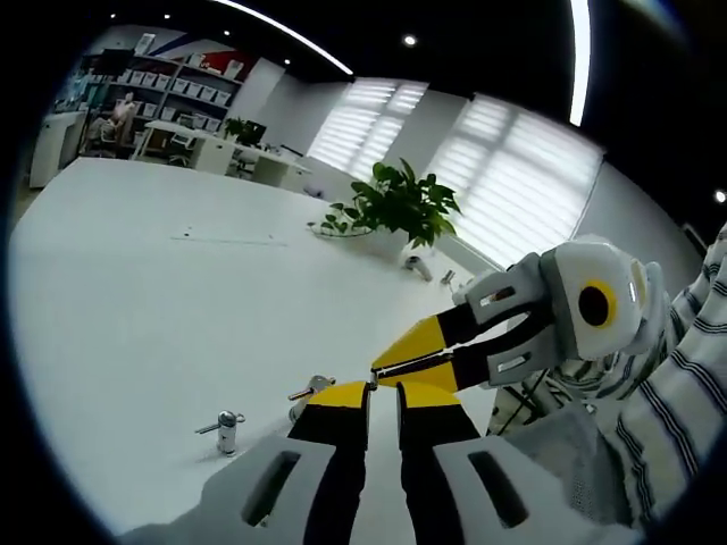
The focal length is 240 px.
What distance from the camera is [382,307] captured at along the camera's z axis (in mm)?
523

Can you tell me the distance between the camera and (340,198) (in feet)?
10.480

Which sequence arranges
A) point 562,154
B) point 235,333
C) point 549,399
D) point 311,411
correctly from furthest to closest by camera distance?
point 562,154 → point 549,399 → point 235,333 → point 311,411

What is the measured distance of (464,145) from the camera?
7.456ft

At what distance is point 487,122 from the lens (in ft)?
6.897

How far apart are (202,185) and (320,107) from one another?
4085 mm

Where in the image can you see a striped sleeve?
(682, 387)

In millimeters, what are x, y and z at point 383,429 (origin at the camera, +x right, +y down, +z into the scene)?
(4, 177, 239)

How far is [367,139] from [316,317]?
3.297m

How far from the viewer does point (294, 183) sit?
2.893m

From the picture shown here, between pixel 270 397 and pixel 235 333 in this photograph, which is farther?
pixel 235 333

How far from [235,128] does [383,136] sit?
1967 mm

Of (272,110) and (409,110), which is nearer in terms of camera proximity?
(409,110)

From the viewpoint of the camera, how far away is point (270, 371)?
0.766ft

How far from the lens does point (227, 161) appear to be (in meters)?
2.082

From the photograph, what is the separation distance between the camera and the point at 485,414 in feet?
1.121

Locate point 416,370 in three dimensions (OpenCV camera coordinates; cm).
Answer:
(2.2, 5.5, 13.3)

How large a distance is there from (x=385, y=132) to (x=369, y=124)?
36.2 cm
